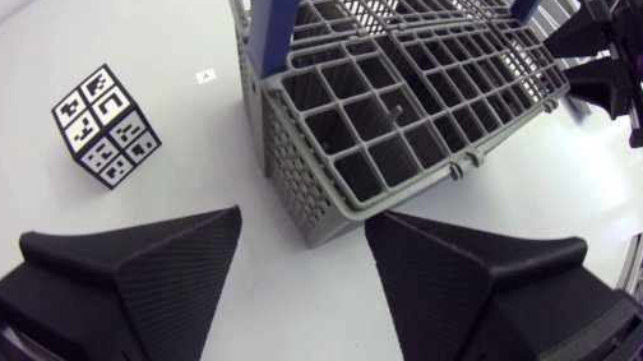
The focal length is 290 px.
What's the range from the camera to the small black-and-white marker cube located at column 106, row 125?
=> about 14.8 cm
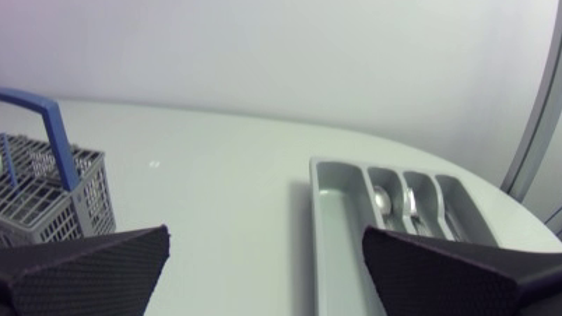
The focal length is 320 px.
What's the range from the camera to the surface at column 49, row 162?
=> about 30.3 cm
